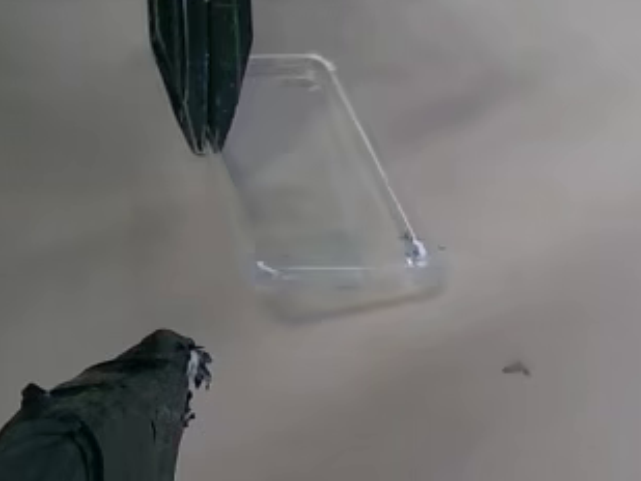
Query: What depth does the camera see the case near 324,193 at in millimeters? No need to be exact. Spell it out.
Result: two hundred seventy-eight millimetres
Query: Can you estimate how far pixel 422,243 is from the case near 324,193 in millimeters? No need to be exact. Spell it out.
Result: thirty-eight millimetres
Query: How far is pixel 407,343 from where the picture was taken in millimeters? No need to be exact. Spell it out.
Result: two hundred forty millimetres
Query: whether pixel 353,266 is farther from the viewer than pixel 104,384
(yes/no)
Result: yes
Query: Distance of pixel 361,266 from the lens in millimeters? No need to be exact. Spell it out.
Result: two hundred fifty-eight millimetres
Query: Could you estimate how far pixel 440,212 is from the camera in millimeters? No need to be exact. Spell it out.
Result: two hundred seventy-six millimetres
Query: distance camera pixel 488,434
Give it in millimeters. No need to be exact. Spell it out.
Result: two hundred nineteen millimetres
